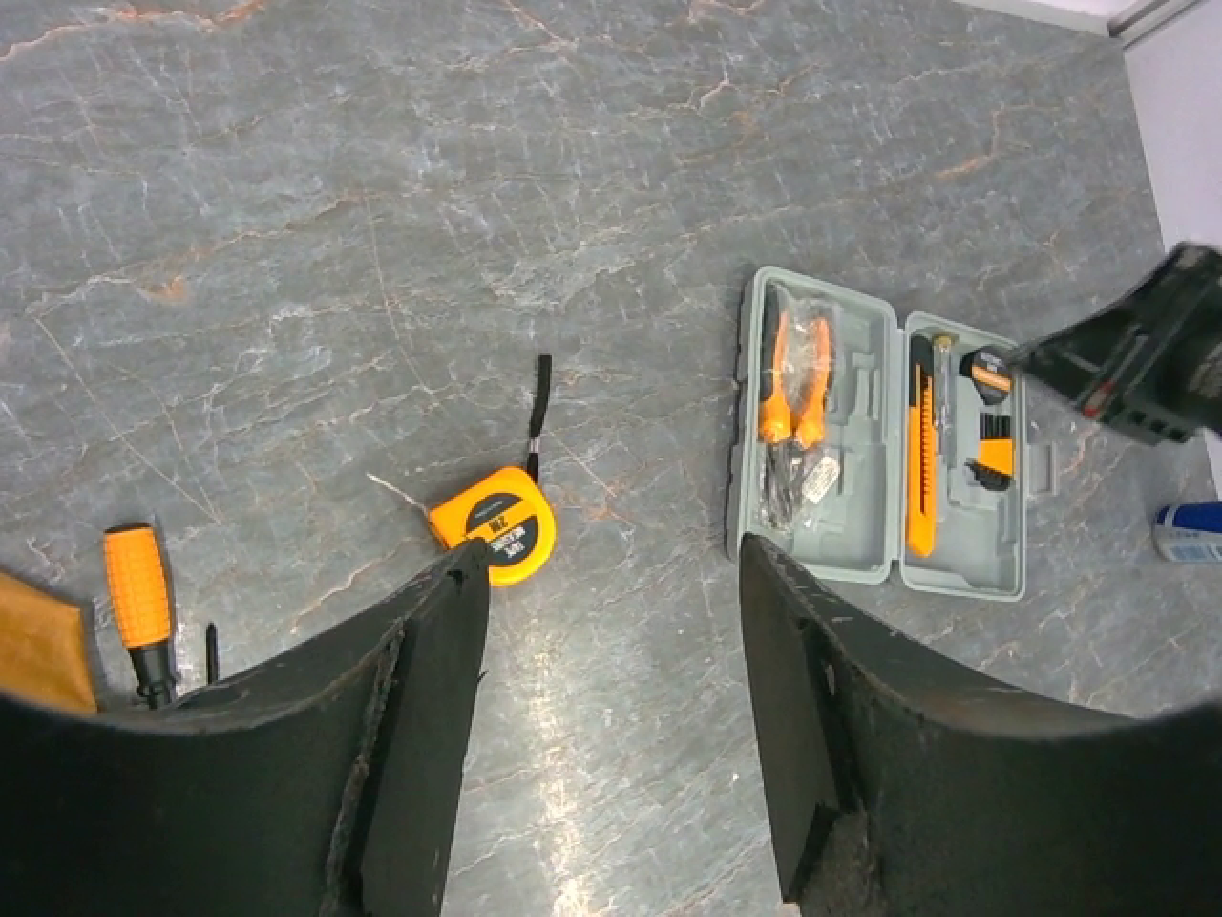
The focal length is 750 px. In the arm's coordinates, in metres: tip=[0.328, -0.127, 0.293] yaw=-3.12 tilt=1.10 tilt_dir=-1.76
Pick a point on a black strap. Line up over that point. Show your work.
Black strap: pixel (545, 358)
Where the gripper would land: (417, 590)
Offset right in the image ≈ 0.067 m
Offset up in the image ≈ 0.138 m
Image right, in the arm's axes = (cos(yaw), sin(yaw)) = (cos(-3.12), sin(-3.12)) = (-1.000, -0.022)
Image up, in the arm's axes = (-sin(yaw), cos(yaw)) = (0.022, -1.000)
Move = offset right · image right + offset up · image up = 0.067 · (-1.000, -0.022) + 0.138 · (0.022, -1.000) = (-0.064, -0.139) m
New position = tip + move = (0.328, -0.127) + (-0.064, -0.139) = (0.264, -0.266) m
Length of the move = √((-0.064)² + (-0.139)²) = 0.153 m
Already lined up (within 0.02 m)? 0.153 ≥ 0.02, so no
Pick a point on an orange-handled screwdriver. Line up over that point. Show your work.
Orange-handled screwdriver: pixel (134, 553)
Where the gripper would land: (417, 590)
Offset right in the image ≈ -0.130 m
Offset up in the image ≈ 0.015 m
Image right, in the arm's axes = (cos(yaw), sin(yaw)) = (cos(-3.12), sin(-3.12)) = (-1.000, -0.022)
Image up, in the arm's axes = (-sin(yaw), cos(yaw)) = (0.022, -1.000)
Move = offset right · image right + offset up · image up = -0.130 · (-1.000, -0.022) + 0.015 · (0.022, -1.000) = (0.130, -0.012) m
New position = tip + move = (0.328, -0.127) + (0.130, -0.012) = (0.458, -0.139) m
Length of the move = √(0.130² + (-0.012)²) = 0.131 m
Already lined up (within 0.02 m)? 0.131 ≥ 0.02, so no
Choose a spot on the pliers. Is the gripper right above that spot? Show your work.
Pliers: pixel (791, 434)
Where the gripper would land: (417, 590)
Offset right in the image ≈ 0.229 m
Offset up in the image ≈ 0.102 m
Image right, in the arm's axes = (cos(yaw), sin(yaw)) = (cos(-3.12), sin(-3.12)) = (-1.000, -0.022)
Image up, in the arm's axes = (-sin(yaw), cos(yaw)) = (0.022, -1.000)
Move = offset right · image right + offset up · image up = 0.229 · (-1.000, -0.022) + 0.102 · (0.022, -1.000) = (-0.227, -0.107) m
New position = tip + move = (0.328, -0.127) + (-0.227, -0.107) = (0.101, -0.234) m
Length of the move = √((-0.227)² + (-0.107)²) = 0.251 m
Lined up (within 0.02 m)? 0.251 ≥ 0.02, so no
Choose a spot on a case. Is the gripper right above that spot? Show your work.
Case: pixel (854, 539)
Where the gripper would land: (417, 590)
Offset right in the image ≈ 0.288 m
Offset up in the image ≈ 0.037 m
Image right, in the arm's axes = (cos(yaw), sin(yaw)) = (cos(-3.12), sin(-3.12)) = (-1.000, -0.022)
Image up, in the arm's axes = (-sin(yaw), cos(yaw)) = (0.022, -1.000)
Move = offset right · image right + offset up · image up = 0.288 · (-1.000, -0.022) + 0.037 · (0.022, -1.000) = (-0.287, -0.043) m
New position = tip + move = (0.328, -0.127) + (-0.287, -0.043) = (0.041, -0.170) m
Length of the move = √((-0.287)² + (-0.043)²) = 0.290 m
Lined up (within 0.02 m)? 0.290 ≥ 0.02, so no
